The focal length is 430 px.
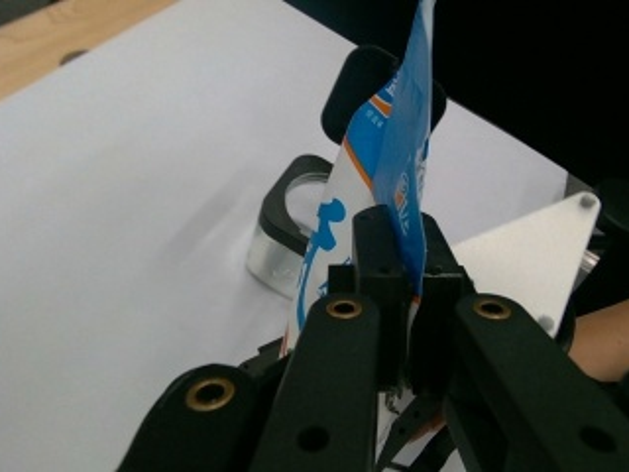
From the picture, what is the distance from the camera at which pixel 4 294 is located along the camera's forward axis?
28.7cm

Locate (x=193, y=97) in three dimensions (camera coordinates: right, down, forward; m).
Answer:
(-0.116, -0.135, 0.424)

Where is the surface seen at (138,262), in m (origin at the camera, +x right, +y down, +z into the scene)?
(-0.127, 0.019, 0.321)

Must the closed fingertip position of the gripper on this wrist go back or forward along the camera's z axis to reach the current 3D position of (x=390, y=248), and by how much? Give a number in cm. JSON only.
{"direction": "back", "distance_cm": 1.9}

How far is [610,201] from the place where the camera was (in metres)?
0.451

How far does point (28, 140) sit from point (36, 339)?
16.5cm

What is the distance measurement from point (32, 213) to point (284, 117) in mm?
236

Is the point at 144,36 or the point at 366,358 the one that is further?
the point at 144,36

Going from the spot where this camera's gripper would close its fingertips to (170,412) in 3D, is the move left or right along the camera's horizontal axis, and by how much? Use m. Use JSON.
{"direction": "left", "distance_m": 0.037}

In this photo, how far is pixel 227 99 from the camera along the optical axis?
43.4cm

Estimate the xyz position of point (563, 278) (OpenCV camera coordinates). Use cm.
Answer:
(9.6, 1.6, 15.7)

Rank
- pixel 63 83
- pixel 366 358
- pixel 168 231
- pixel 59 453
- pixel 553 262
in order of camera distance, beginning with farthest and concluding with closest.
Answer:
pixel 63 83 → pixel 168 231 → pixel 59 453 → pixel 553 262 → pixel 366 358

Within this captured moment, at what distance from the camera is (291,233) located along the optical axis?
272mm

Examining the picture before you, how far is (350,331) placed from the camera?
0.068m

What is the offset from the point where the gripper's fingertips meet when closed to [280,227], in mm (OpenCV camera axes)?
(-40, -8, 161)

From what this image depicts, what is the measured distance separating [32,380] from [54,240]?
97 mm

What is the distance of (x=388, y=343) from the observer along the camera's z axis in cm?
8.3

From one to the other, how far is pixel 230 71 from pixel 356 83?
0.220 metres

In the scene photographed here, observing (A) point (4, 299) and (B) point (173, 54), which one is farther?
(B) point (173, 54)

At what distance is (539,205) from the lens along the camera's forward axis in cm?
48.4

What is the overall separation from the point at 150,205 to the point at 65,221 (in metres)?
0.058

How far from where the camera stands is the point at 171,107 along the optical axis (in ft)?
1.342

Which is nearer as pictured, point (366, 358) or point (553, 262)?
point (366, 358)

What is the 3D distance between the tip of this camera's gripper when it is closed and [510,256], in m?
0.081

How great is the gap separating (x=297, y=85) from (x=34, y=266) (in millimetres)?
309

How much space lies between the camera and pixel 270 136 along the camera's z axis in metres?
0.423

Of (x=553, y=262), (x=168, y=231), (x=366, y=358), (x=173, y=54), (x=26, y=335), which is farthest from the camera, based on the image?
(x=173, y=54)
